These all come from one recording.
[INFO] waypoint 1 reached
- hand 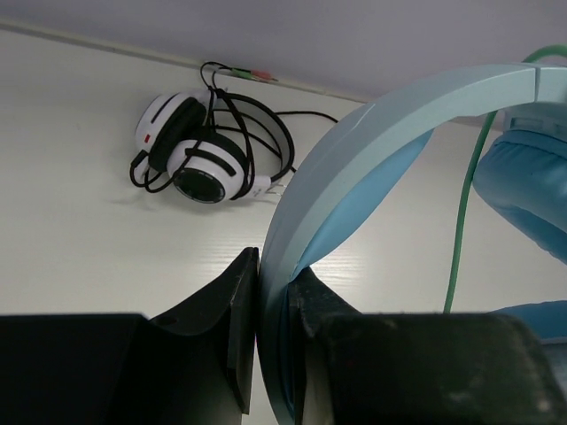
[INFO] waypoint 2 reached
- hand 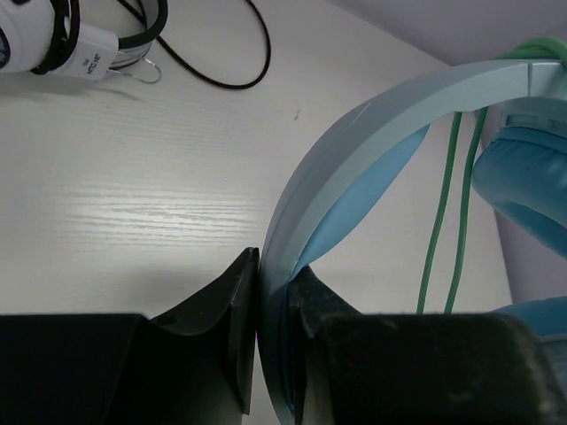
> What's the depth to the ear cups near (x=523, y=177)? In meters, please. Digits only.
0.130
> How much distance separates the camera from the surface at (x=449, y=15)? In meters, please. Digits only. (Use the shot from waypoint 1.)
0.476
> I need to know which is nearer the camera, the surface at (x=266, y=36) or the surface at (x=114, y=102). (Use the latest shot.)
surface at (x=114, y=102)
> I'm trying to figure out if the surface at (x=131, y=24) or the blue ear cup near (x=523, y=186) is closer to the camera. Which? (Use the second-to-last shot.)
blue ear cup near (x=523, y=186)
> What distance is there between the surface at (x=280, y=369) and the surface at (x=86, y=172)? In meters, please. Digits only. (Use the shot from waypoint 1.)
0.420
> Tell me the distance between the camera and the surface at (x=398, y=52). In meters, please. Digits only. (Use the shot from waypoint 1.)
0.538
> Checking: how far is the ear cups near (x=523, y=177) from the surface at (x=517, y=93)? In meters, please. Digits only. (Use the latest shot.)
0.045
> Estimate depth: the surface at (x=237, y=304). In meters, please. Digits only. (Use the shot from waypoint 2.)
0.086
